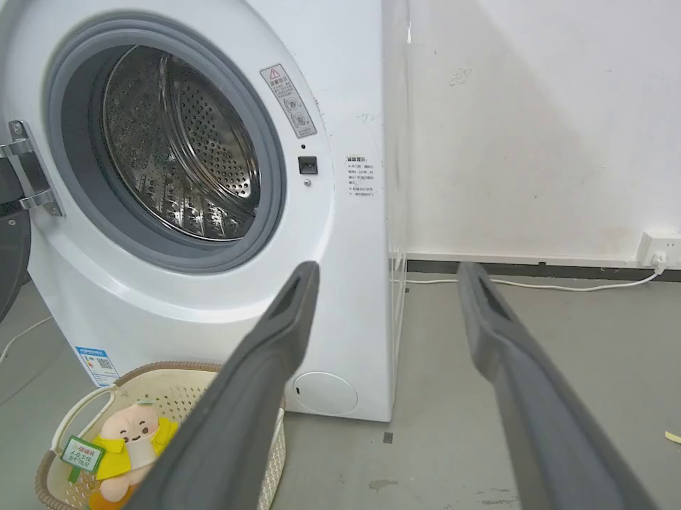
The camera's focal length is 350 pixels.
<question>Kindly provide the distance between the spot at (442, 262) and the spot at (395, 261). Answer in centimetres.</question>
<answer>I'd say 53.4 centimetres.</answer>
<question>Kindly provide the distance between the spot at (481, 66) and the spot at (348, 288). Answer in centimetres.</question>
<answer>I'd say 62.9 centimetres.</answer>
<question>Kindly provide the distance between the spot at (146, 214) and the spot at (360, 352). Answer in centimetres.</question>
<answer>I'd say 41.1 centimetres.</answer>
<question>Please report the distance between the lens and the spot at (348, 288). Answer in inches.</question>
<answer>I'd estimate 18.6 inches.</answer>
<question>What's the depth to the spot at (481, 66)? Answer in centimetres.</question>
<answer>The camera is 74.9 centimetres from the spot at (481, 66).</answer>
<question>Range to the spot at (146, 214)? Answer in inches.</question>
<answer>Roughly 23.5 inches.</answer>
